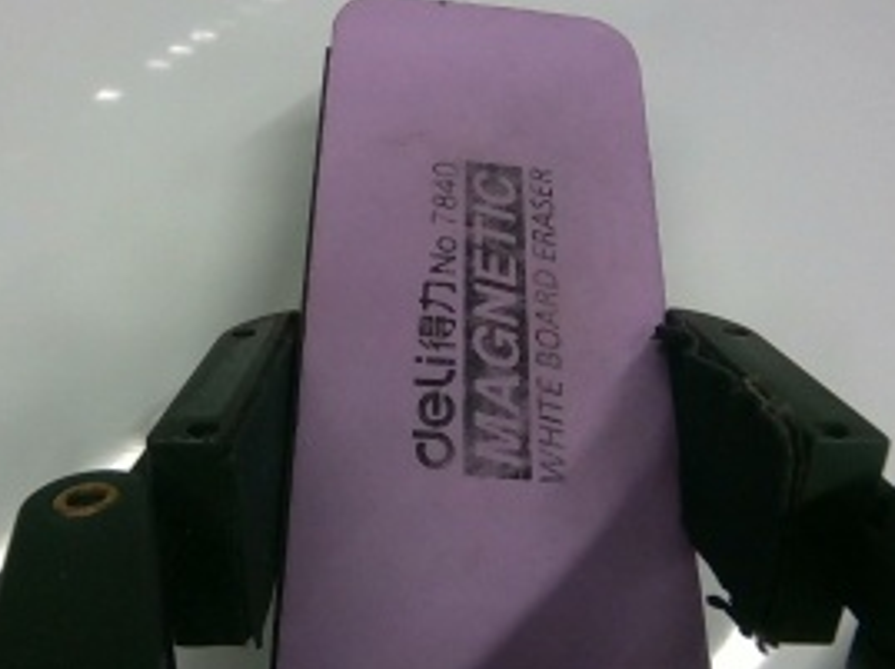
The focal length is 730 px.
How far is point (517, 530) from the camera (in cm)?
8.1
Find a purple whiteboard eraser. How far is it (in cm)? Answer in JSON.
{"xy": [494, 597], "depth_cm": 7.8}
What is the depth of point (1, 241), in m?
0.132
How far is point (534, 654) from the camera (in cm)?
7.6
